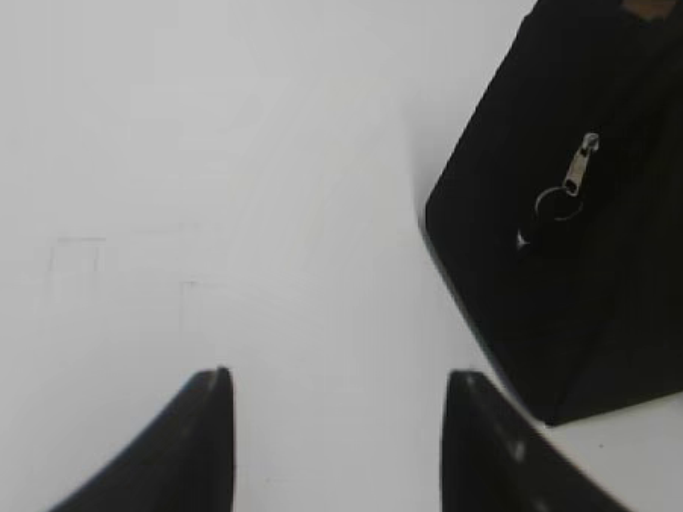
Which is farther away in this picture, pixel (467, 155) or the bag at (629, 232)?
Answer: Pixel (467, 155)
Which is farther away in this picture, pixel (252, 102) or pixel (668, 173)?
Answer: Pixel (252, 102)
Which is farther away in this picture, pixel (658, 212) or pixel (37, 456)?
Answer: Pixel (37, 456)
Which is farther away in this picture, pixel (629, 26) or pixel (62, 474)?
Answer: Pixel (62, 474)
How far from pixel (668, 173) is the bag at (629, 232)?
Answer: 1.2in
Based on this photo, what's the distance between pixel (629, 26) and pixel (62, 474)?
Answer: 12.9in
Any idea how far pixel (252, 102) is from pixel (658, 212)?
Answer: 13.4in
